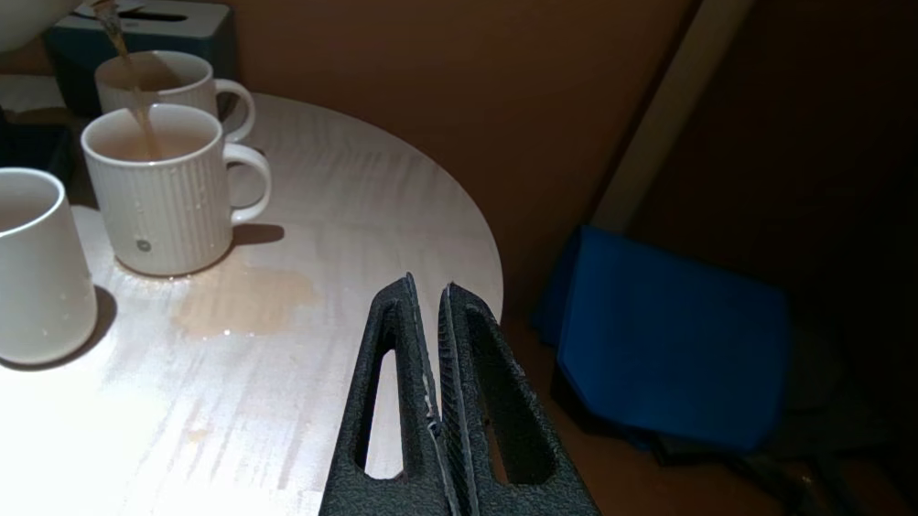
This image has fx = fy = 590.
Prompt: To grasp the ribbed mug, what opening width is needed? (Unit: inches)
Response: 4.6

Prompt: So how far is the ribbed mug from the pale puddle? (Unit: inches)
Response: 3.4

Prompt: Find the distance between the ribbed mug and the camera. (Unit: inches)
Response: 15.2

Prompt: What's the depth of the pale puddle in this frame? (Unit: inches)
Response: 16.4

